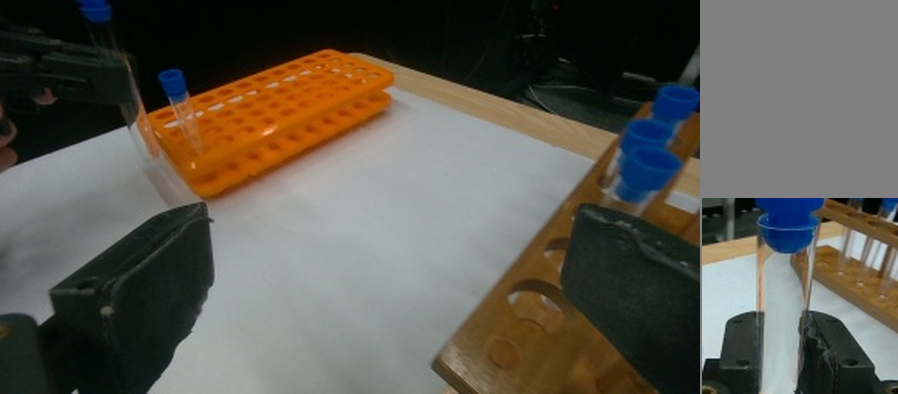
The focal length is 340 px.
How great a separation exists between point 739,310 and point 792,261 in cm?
28.8

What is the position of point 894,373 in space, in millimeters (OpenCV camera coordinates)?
(80, 67, 298)

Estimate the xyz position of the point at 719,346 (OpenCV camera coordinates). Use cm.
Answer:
(-7.2, 4.6, 29.3)

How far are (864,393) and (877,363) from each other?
9.41 inches

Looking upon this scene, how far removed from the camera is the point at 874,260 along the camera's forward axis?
491mm

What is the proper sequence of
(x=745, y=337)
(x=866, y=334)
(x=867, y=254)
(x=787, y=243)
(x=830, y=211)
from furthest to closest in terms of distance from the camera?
(x=867, y=254) → (x=830, y=211) → (x=866, y=334) → (x=745, y=337) → (x=787, y=243)

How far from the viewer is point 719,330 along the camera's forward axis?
315 mm

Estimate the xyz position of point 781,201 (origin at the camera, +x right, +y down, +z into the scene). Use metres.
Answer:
(-0.004, -0.017, 0.062)

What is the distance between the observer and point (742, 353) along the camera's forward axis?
0.08m

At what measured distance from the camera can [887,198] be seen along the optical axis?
34.0 centimetres

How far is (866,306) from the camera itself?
374mm

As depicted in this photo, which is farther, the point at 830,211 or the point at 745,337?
the point at 830,211

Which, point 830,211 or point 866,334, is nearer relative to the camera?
point 866,334

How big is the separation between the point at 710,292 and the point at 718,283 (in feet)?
0.08

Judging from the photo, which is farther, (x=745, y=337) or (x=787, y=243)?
(x=745, y=337)

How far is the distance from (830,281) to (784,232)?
0.34 meters

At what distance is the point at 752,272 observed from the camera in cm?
42.2

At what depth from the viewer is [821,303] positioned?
1.253 ft

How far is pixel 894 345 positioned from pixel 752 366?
0.910 ft

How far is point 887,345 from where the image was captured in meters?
0.33

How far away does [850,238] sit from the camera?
15.77 inches

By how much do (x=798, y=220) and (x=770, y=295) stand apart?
1.8cm

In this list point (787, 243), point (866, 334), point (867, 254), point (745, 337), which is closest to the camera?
point (787, 243)
